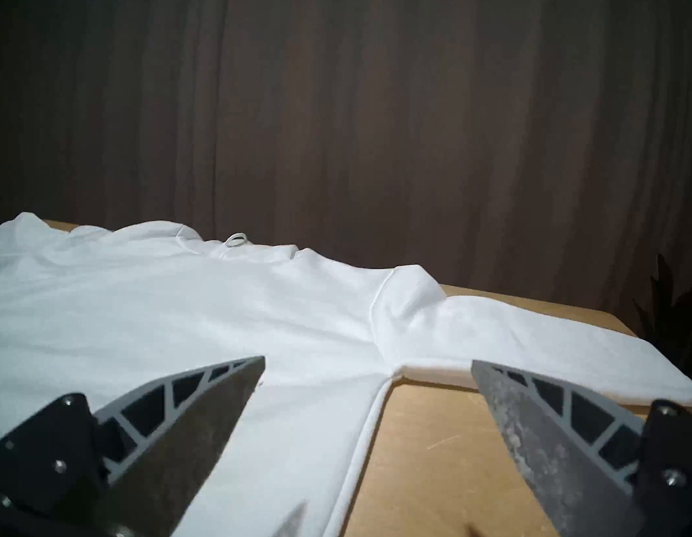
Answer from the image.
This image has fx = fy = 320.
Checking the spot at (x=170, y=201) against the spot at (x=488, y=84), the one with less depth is the spot at (x=488, y=84).
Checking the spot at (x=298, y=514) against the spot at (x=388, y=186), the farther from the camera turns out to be the spot at (x=388, y=186).
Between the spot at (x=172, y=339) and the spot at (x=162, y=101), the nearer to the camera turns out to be the spot at (x=172, y=339).
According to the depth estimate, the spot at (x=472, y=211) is 99.2 cm from the camera.
